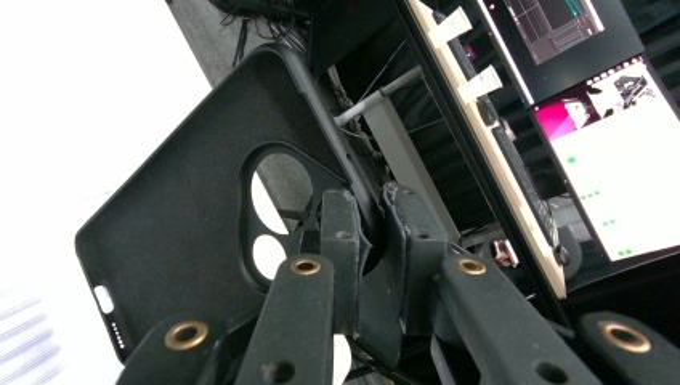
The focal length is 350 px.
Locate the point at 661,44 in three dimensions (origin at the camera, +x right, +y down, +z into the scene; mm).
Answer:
(1291, -591, 1390)

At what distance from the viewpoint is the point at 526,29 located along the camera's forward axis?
122.6 centimetres

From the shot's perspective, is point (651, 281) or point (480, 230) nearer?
point (651, 281)

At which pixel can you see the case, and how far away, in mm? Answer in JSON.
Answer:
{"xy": [209, 223], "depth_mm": 127}

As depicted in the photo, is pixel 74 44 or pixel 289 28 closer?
pixel 74 44

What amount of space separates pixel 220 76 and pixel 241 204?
4.660 ft

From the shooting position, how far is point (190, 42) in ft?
4.336

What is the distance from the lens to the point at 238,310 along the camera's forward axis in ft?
0.425

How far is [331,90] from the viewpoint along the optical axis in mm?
1982

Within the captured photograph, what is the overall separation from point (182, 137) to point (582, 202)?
1449 mm

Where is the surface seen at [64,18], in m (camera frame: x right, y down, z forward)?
(-0.220, -0.139, 0.277)

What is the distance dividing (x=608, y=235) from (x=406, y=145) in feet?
2.696

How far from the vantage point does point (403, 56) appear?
1.619 meters

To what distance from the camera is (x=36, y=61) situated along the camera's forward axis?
0.248 meters

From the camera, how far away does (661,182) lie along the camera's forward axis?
1.122 metres

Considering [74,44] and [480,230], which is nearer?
[74,44]

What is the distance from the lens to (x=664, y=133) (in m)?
1.111

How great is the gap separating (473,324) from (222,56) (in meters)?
1.573
